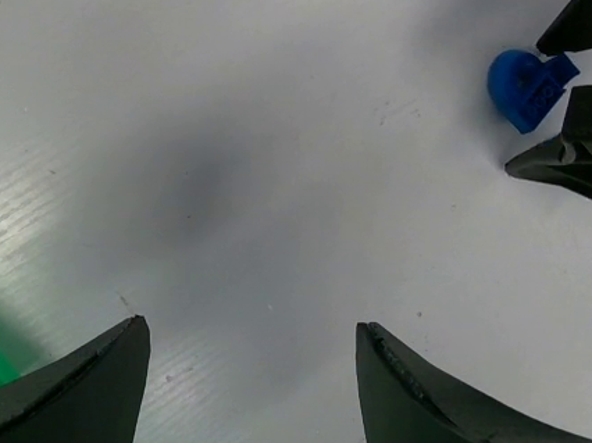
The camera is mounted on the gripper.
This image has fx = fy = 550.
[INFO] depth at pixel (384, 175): 30.0cm
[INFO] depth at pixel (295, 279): 28.3cm
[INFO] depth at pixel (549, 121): 34.1cm
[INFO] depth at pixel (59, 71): 23.9cm
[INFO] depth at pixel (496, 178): 32.8cm
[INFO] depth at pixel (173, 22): 25.7cm
